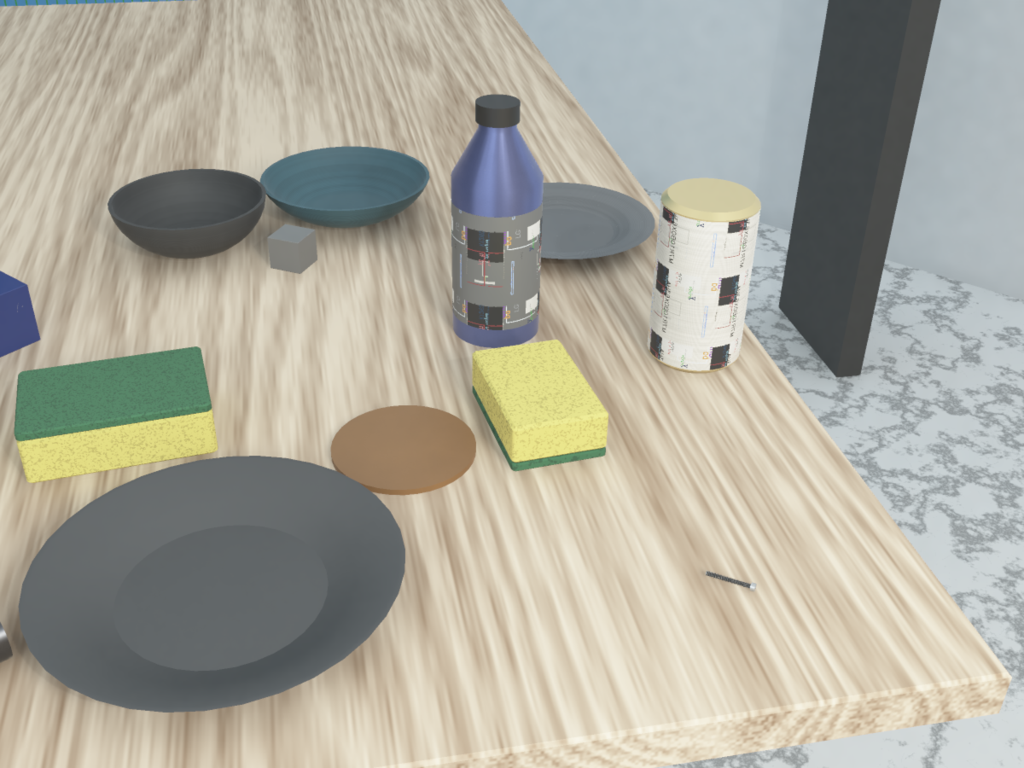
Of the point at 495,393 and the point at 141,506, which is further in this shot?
the point at 495,393

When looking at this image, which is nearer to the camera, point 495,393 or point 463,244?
point 495,393

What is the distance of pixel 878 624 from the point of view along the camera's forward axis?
0.585 metres

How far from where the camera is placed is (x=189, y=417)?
682 millimetres

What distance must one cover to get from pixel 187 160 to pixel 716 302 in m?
0.601

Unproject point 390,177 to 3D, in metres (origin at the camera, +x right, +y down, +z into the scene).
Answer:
(-0.113, -0.191, 1.043)

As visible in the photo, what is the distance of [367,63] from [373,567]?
3.084ft

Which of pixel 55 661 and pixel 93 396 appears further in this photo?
pixel 93 396

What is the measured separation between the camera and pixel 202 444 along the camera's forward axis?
2.277 feet

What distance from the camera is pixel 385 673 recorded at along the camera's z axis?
1.808 ft

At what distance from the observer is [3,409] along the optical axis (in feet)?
2.425

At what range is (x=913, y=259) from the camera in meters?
3.042

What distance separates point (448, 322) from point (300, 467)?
224mm

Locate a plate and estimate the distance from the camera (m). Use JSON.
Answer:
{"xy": [212, 584], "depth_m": 0.597}

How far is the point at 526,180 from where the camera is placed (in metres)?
0.757

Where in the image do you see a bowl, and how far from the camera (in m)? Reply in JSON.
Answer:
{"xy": [345, 185], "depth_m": 1.046}

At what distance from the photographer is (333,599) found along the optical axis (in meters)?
0.586

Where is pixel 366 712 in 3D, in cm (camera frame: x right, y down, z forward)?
(-6.8, 15.5, 53.0)

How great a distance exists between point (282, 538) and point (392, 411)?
0.137 metres
